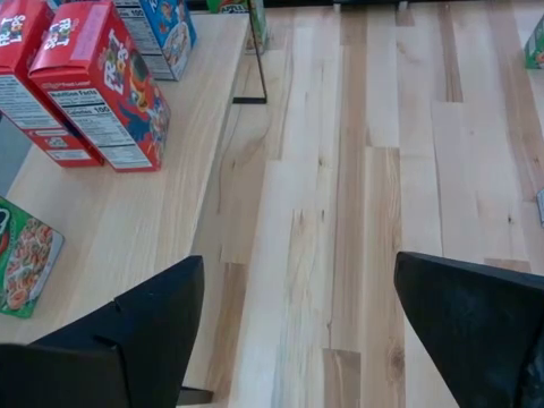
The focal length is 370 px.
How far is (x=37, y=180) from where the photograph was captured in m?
0.34

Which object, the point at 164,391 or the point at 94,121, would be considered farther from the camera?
the point at 94,121

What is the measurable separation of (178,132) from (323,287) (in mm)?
230

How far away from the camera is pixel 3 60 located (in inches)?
9.59

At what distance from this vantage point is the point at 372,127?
0.51m

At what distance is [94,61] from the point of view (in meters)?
0.24

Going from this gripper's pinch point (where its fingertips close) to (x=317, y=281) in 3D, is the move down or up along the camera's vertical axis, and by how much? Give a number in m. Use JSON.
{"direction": "down", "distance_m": 0.069}

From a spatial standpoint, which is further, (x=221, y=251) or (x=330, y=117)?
(x=330, y=117)

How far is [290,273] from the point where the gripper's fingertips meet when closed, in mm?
325

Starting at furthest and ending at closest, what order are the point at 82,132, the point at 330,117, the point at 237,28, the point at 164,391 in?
the point at 330,117 > the point at 237,28 > the point at 82,132 > the point at 164,391

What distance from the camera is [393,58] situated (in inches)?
22.32

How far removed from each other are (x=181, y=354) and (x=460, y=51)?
62.3cm

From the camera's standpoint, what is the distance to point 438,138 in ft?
1.61

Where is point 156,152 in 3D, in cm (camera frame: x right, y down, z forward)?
(-10.4, -4.7, 33.0)

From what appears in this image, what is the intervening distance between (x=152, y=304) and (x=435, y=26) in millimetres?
664

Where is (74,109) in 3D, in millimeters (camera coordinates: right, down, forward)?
(-142, -68, 259)

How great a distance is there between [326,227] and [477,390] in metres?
0.38

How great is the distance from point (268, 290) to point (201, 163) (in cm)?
17.3

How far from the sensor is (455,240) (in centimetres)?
42.4

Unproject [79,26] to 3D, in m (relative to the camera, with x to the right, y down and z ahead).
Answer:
(-0.133, -0.122, 0.249)

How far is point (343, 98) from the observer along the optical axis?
542 millimetres

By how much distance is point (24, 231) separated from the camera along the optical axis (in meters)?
0.27

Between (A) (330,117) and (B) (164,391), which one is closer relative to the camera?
(B) (164,391)

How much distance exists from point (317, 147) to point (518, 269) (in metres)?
0.27

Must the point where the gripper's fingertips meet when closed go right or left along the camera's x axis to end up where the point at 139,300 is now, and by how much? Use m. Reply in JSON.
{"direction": "left", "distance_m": 0.034}

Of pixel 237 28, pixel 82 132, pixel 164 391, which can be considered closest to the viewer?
pixel 164 391

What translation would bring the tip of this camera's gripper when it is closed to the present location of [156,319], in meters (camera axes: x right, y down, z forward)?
(-0.030, 0.002, -0.039)
